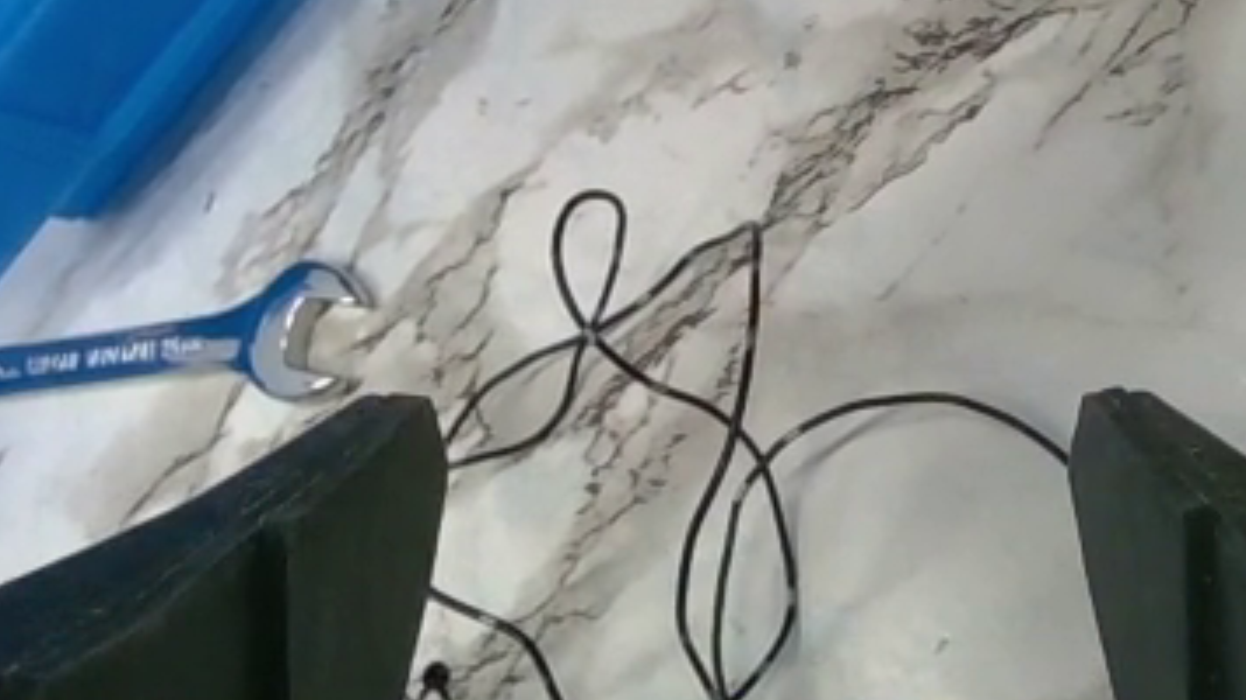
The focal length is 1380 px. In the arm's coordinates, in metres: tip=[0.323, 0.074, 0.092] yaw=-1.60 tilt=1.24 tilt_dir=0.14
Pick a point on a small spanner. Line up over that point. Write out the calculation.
Small spanner: pixel (103, 355)
Spot straight below the gripper: (990, 515)
Error right in the picture ≈ -0.201 m
Error up in the picture ≈ 0.047 m
Picture right, in the arm's axes = (cos(yaw), sin(yaw)) = (cos(-1.60), sin(-1.60)) = (-0.029, -1.000)
Picture up, in the arm's axes = (-sin(yaw), cos(yaw)) = (1.000, -0.029)
Move = error right · picture right + error up · picture up = -0.201 · (-0.029, -1.000) + 0.047 · (1.000, -0.029) = (0.053, 0.200) m
New position = tip + move = (0.323, 0.074) + (0.053, 0.200) = (0.376, 0.274) m
Length of the move = √(0.053² + 0.200²) = 0.207 m
Lined up already (within 0.02 m)? 0.207 ≥ 0.02, so no
